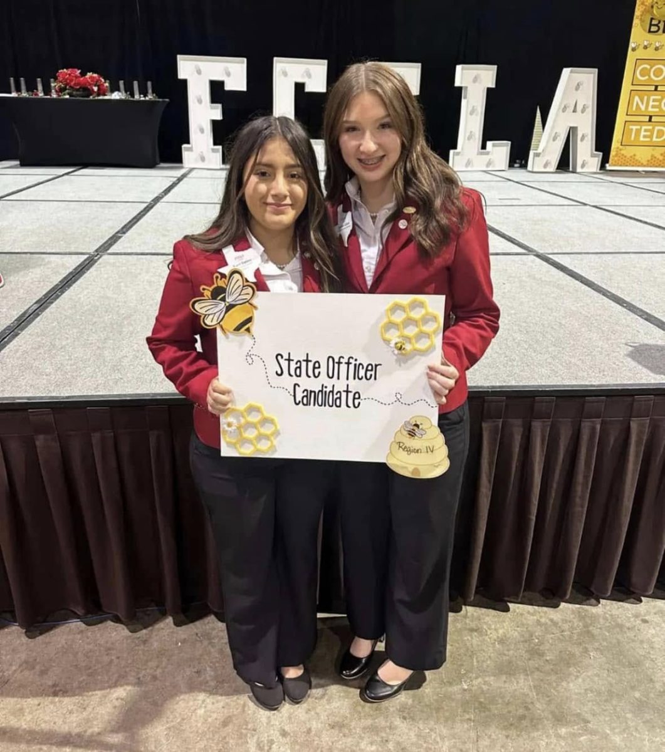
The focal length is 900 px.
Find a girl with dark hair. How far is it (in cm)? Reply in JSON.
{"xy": [405, 261], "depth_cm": 228.0}
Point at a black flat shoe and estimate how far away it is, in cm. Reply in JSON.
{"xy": [382, 689], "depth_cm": 279.6}
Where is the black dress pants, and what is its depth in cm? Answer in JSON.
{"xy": [402, 551], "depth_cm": 255.8}
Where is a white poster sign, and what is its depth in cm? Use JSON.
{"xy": [333, 377], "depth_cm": 226.1}
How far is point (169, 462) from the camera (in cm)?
290.8
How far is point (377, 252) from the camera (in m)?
2.359
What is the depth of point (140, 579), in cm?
315.6
